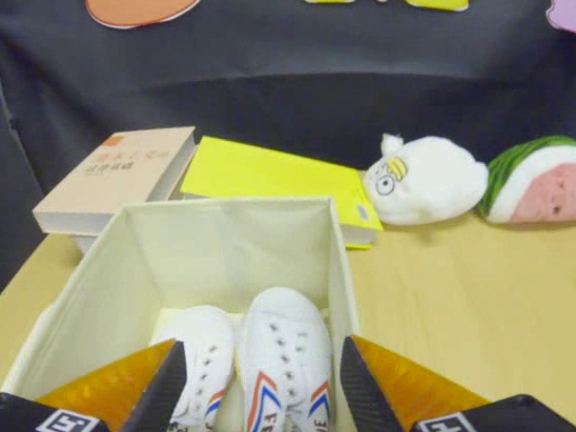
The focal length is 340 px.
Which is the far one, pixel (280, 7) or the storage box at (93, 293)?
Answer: pixel (280, 7)
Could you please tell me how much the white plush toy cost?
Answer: The photo can't show its price.
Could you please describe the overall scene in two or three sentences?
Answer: A robot gripper with orange and black fingers is positioned over an open cream-coloured container holding a pair of white shoes. Behind it on a light wooden-looking surface are a beige book, a bright yellow item, a white plush toy and a watermelon-like plush. A dark cloth with colourful shapes on it hangs in the background.
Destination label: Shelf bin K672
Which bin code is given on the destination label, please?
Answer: K672
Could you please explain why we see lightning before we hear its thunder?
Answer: Light travels much faster than sound, so the flash reaches us first.
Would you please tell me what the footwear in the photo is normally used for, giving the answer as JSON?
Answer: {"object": "shoes", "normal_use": "worn on the feet to protect and support them when walking"}
